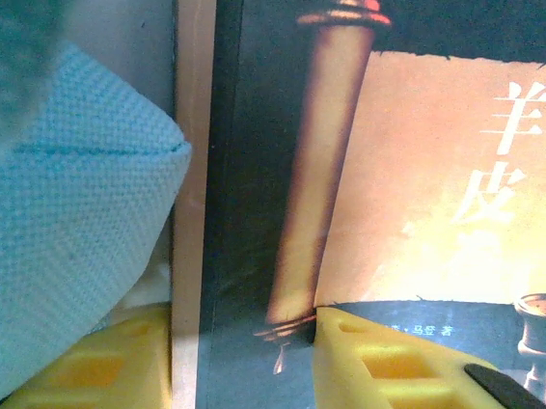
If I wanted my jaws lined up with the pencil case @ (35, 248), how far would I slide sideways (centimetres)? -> Maybe 2.5 cm left.
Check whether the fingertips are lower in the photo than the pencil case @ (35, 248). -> Yes.
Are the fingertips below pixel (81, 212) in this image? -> Yes.
